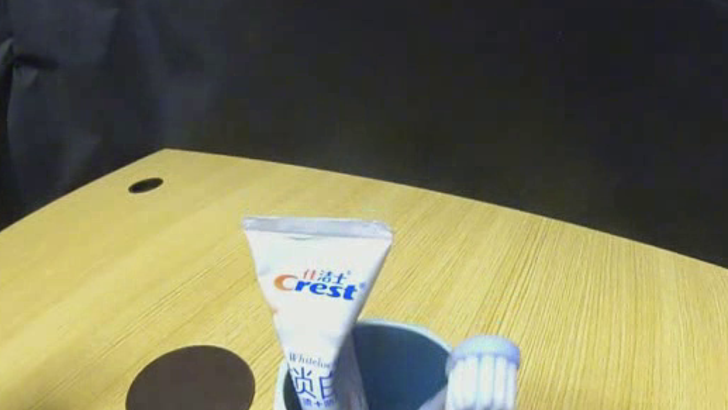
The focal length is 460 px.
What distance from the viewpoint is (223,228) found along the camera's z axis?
18.71 inches

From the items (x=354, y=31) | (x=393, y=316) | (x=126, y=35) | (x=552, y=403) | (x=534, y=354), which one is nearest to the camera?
(x=552, y=403)

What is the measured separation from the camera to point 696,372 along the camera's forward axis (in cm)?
24.7

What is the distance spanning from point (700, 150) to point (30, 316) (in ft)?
2.160

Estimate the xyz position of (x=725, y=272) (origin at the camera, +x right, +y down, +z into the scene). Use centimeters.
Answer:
(38.5, 5.7, 36.6)

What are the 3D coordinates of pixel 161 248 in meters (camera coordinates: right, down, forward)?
(-0.215, 0.042, 0.445)

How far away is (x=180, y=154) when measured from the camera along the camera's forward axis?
71.8 cm

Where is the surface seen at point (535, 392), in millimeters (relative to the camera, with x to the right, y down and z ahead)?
(110, 132, 250)

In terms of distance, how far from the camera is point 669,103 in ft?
1.057

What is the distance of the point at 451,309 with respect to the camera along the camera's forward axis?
0.335m

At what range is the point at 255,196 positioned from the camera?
0.547 meters

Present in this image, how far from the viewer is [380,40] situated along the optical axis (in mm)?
440

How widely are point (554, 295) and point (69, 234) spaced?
570 mm

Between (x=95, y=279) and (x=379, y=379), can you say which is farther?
(x=95, y=279)

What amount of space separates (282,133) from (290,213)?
14.9cm

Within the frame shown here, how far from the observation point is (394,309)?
1.108 feet

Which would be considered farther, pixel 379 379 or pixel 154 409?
pixel 154 409

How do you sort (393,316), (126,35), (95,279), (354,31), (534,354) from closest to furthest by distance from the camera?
(534,354), (393,316), (95,279), (354,31), (126,35)

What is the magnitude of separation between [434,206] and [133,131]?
549 mm

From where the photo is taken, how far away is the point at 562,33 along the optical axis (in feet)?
1.128

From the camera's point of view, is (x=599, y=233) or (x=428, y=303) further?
(x=599, y=233)

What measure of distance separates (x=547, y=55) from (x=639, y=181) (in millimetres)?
161

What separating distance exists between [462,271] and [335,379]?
0.262m
